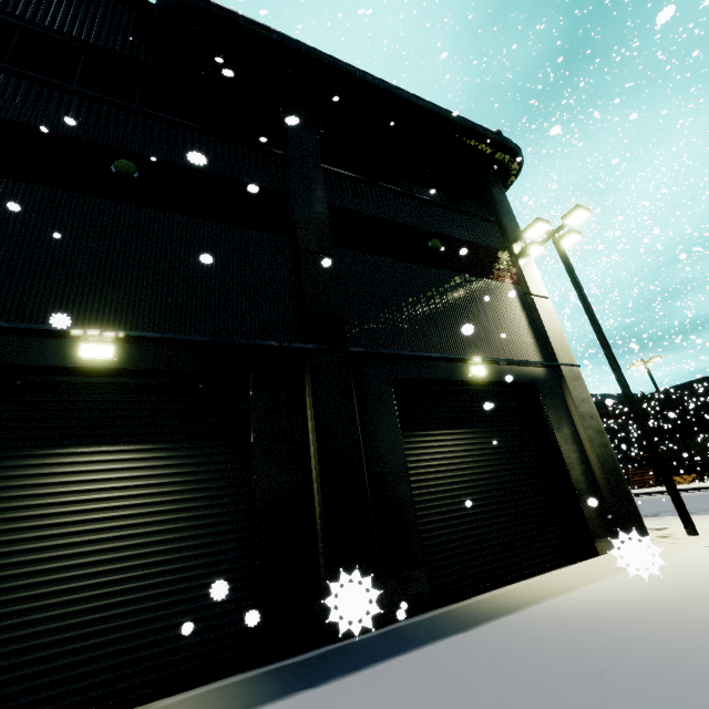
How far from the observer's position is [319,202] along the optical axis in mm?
9156

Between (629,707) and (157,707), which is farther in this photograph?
(157,707)

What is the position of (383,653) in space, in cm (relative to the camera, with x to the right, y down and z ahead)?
(38, 390, 464)

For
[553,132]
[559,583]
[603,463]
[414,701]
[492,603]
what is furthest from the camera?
[603,463]

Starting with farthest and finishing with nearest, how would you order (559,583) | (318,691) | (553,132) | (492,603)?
1. (559,583)
2. (492,603)
3. (553,132)
4. (318,691)

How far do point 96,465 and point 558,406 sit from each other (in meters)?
10.9

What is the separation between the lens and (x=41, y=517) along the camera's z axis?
15.9 feet

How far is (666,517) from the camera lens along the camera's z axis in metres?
12.3

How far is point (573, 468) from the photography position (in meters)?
9.36

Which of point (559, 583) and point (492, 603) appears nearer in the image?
point (492, 603)

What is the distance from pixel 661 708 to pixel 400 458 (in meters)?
4.76

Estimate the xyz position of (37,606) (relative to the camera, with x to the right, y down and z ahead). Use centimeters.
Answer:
(-403, 320, 450)

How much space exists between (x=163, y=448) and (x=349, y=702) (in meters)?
4.31

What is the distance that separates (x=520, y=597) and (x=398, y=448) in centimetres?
321

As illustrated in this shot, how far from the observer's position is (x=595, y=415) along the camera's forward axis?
34.1 feet

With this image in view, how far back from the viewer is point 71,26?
8336 mm

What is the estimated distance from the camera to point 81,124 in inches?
289

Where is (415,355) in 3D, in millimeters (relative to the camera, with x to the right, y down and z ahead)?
(1438, 13, 8289)

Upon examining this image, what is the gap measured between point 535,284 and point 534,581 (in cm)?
896

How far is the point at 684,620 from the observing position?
4246 millimetres

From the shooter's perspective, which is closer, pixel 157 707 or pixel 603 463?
pixel 157 707

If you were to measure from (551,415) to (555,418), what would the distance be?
0.54 feet

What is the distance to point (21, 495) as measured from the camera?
4.87 metres
